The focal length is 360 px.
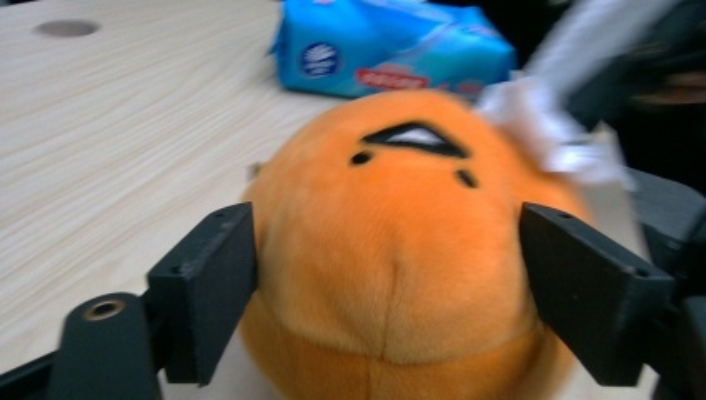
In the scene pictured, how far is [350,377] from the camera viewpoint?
0.246 feet

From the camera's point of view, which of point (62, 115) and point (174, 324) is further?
point (62, 115)

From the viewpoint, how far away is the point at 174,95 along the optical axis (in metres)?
0.283

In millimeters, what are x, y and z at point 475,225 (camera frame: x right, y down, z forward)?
(28, 6, 83)

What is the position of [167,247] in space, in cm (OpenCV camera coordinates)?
(-9.3, 2.3, 18.0)

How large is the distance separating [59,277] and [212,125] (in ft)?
0.453

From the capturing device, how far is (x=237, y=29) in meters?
0.404

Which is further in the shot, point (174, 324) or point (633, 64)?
point (633, 64)

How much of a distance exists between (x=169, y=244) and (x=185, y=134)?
9.9cm

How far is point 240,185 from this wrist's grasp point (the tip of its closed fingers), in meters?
0.133

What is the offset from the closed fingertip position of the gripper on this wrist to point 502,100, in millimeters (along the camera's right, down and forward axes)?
(44, -44, 17)

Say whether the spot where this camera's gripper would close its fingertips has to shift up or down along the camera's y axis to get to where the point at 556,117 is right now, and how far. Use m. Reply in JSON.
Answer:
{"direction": "up", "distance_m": 0.036}

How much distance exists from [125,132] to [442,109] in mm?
225

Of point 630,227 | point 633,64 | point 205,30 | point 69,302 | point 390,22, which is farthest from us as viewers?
point 205,30

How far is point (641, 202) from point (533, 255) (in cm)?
170.1

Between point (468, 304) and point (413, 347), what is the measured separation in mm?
14

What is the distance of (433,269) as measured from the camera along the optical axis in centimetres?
7.3

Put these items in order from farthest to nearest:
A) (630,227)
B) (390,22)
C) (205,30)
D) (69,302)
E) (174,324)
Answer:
(205,30)
(390,22)
(630,227)
(69,302)
(174,324)

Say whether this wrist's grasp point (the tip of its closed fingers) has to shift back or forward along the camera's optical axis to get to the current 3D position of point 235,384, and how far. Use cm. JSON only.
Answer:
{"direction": "forward", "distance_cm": 2.5}

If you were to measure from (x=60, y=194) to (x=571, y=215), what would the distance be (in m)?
0.238

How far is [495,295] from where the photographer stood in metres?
0.073

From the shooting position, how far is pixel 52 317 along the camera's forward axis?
0.482 feet

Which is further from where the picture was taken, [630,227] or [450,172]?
[630,227]

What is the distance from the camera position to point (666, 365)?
5.8 cm

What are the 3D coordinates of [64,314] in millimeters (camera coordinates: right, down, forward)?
(-120, 47, 149)

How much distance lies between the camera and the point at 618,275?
0.062 meters

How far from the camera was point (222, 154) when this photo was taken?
239 mm
